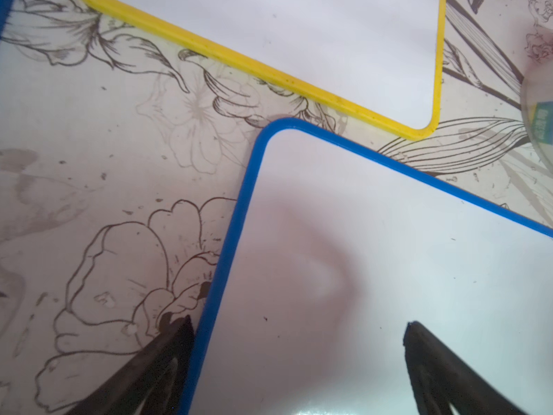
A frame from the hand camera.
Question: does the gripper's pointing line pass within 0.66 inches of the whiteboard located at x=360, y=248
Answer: No

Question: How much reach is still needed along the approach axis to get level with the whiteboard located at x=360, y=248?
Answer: Close to 1.4 inches.

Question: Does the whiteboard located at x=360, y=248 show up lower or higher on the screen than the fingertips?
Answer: The whiteboard located at x=360, y=248 is higher in the image.

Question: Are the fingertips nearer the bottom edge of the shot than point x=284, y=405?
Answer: No.

